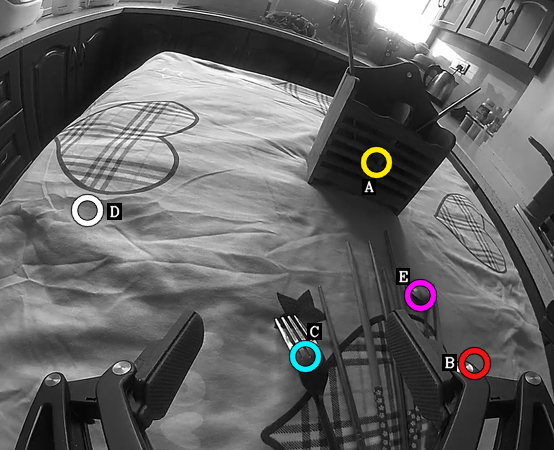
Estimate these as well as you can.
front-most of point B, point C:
Point C
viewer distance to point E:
9.9 in
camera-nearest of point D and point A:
Point D
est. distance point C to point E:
6.1 in
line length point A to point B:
10.4 in
